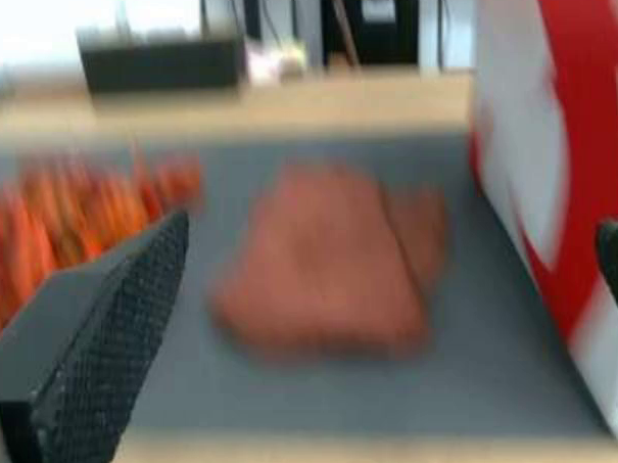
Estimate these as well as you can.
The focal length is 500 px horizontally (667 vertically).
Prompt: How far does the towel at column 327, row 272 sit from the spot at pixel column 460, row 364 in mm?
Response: 97

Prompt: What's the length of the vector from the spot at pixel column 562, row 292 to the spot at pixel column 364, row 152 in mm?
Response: 303

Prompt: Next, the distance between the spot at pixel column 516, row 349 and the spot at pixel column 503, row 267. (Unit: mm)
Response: 75

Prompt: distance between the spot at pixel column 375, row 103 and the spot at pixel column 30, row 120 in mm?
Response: 501

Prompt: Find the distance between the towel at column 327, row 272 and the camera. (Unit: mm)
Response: 336

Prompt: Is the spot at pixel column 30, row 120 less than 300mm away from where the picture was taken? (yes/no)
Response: No

